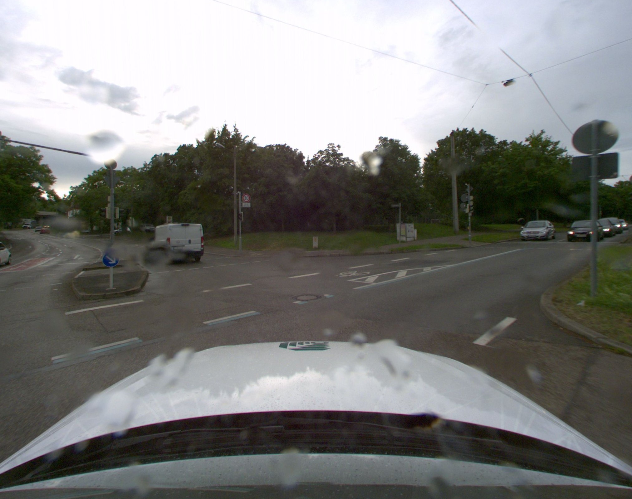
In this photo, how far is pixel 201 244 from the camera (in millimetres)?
16551

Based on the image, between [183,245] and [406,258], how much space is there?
11.6 m

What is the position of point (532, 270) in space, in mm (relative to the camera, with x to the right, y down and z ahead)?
(6593, 615, 9751)

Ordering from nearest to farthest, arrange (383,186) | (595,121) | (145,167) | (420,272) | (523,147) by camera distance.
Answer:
(595,121) → (420,272) → (383,186) → (523,147) → (145,167)

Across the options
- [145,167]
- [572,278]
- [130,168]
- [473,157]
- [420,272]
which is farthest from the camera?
[130,168]

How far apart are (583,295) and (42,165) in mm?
57166

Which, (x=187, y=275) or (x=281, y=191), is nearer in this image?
(x=187, y=275)

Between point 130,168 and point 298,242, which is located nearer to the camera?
point 298,242

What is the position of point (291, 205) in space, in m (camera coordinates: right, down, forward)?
(-2.61, -4.38, 30.04)

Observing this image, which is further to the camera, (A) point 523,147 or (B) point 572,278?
(A) point 523,147

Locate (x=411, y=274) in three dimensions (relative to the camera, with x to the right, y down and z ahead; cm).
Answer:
(300, 76, 986)

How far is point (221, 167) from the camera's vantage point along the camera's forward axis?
35.1 meters

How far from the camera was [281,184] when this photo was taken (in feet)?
95.0

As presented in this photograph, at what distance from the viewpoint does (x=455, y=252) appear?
674 inches

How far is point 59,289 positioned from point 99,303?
259 cm

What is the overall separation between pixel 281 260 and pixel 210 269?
13.8 ft

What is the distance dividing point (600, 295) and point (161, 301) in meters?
8.63

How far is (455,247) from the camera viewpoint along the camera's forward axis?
786 inches

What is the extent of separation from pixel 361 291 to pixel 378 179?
21287mm

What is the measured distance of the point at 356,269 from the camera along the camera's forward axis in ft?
37.9

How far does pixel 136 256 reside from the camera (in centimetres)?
857

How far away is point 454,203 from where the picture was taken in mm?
31983

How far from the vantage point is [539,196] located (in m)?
34.0
